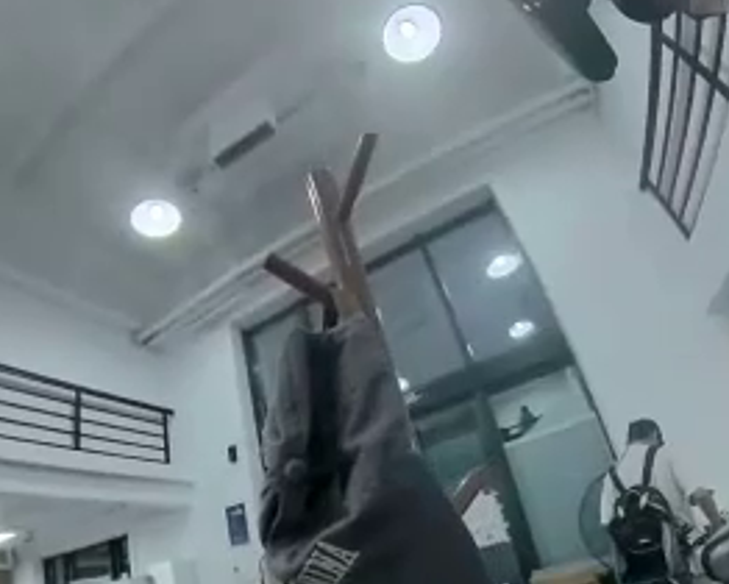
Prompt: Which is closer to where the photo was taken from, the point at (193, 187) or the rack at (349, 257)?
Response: the rack at (349, 257)

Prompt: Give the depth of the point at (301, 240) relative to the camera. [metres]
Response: 4.93 m

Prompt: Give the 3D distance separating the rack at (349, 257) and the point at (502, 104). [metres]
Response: 4.98 m

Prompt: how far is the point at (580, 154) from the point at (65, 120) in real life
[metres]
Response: 5.50 m

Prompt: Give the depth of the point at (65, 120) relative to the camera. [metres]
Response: 4.04 m

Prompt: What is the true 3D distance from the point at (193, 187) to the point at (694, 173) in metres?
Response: 4.93 m

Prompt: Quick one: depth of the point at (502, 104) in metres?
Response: 4.66 m

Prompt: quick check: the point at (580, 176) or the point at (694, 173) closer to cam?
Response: the point at (694, 173)

